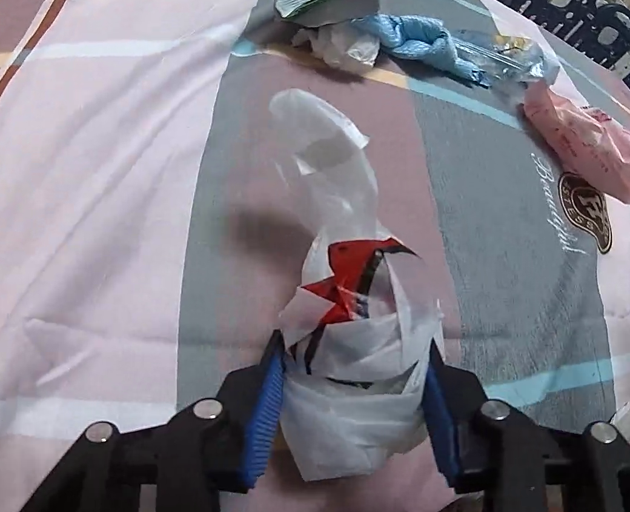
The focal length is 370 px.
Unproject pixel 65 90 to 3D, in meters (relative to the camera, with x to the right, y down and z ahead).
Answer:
(-0.136, -0.086, 0.152)

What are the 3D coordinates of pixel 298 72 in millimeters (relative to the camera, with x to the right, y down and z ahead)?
(-11, -109, 202)

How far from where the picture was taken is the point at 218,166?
0.161 m

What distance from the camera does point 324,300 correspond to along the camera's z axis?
104 millimetres

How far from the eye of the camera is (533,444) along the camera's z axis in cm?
5.9

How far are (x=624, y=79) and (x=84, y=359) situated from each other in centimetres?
233.7

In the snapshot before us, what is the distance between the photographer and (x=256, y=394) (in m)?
0.085

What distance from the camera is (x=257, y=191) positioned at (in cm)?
16.3

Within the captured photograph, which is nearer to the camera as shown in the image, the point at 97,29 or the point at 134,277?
the point at 134,277

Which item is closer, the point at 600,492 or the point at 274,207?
the point at 600,492

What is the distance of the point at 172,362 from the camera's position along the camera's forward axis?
125mm

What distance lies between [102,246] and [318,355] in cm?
9.6

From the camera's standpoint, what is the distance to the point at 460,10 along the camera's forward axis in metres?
0.325

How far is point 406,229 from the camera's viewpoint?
0.179 m

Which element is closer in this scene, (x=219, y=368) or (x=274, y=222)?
(x=219, y=368)

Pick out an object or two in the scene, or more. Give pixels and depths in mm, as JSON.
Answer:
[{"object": "white plastic bag", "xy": [359, 373], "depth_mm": 97}, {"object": "table", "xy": [80, 185], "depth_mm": 137}]

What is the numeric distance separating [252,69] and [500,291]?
0.186 meters

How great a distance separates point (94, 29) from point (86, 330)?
185 mm
